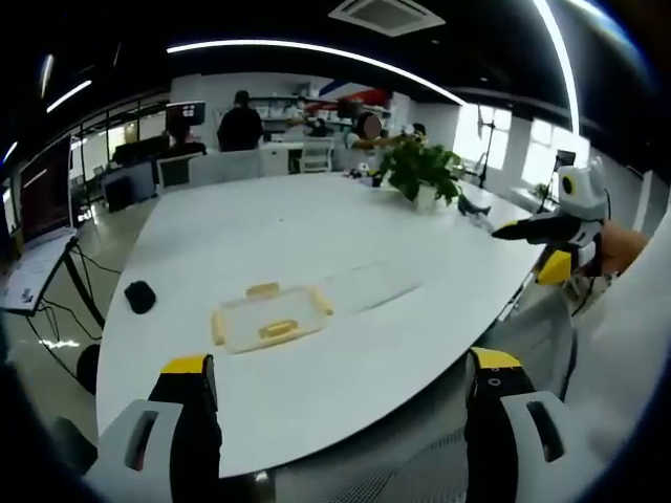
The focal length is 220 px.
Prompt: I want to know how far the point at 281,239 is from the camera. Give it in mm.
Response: 573 mm.

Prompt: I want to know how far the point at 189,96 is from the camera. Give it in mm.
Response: 2892 mm.

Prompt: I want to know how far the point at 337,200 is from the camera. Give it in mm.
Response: 878 mm.

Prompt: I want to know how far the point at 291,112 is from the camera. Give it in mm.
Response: 4120 mm.

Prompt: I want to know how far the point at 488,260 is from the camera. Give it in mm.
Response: 588 mm.

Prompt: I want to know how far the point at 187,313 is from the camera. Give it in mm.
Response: 320 mm.

